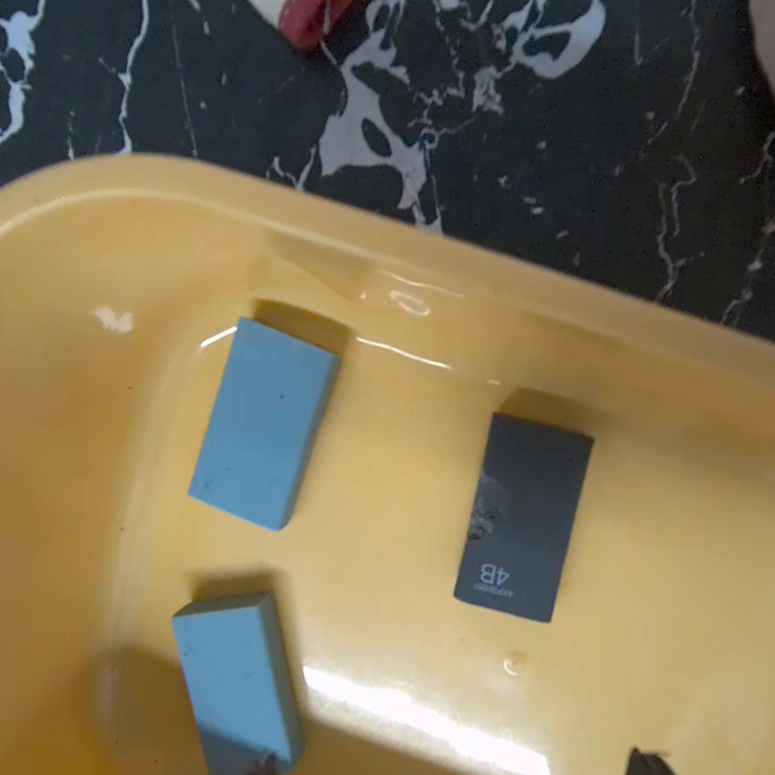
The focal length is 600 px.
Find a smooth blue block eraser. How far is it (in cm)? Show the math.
Pixel: (275, 387)
Opposite edges: (233, 515), (290, 336)
Apparent span = √((290 − 233)² + (515 − 336)²) = 188 px
Physical span ≈ 4.3 cm
Distance = focal length × physical span ÷ apparent span = 600 × 4.3 ÷ 188 = 13.7 cm
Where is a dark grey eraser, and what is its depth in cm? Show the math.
Pixel: (534, 457)
Opposite edges: (500, 610), (543, 424)
Apparent span = √((543 − 500)² + (610 − 424)²) = 191 px
Physical span ≈ 4.3 cm
Distance = focal length × physical span ÷ apparent span = 600 × 4.3 ÷ 191 = 13.5 cm
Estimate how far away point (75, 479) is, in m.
0.130
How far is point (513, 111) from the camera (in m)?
0.141
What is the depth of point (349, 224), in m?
0.084
